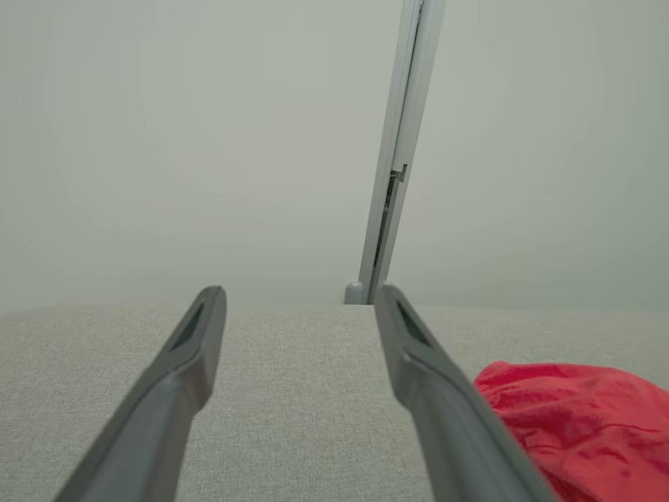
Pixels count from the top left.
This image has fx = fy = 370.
The garment at pixel (x=599, y=437) appears at a camera distance of 8.3 inches.
Pixel (x=158, y=44) appears at a camera distance of 23.9 inches.
Pixel (x=358, y=236) appears at a camera distance of 31.7 inches.
Pixel (x=576, y=378) appears at a camera distance of 10.8 inches.
Pixel (x=574, y=151) appears at a camera distance of 32.1 inches.
